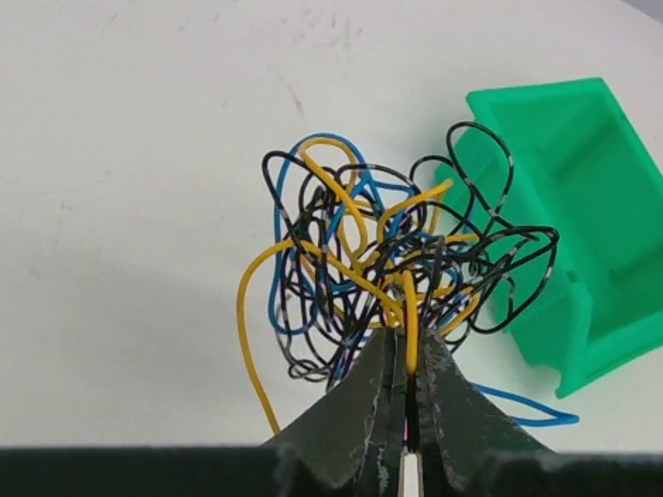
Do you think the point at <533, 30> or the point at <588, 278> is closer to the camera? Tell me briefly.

The point at <588, 278>, I think.

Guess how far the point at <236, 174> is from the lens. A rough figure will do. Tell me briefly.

Looks like 0.38 m.

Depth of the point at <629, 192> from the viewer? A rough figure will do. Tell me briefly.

It's roughly 0.39 m from the lens.

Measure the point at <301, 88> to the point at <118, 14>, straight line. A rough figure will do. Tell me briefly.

Estimated: 0.12 m.

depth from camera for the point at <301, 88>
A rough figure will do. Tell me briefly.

I'd estimate 0.42 m.

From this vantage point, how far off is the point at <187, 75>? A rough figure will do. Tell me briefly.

That's 0.40 m.

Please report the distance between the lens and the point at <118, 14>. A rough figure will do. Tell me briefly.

I'd say 0.41 m.

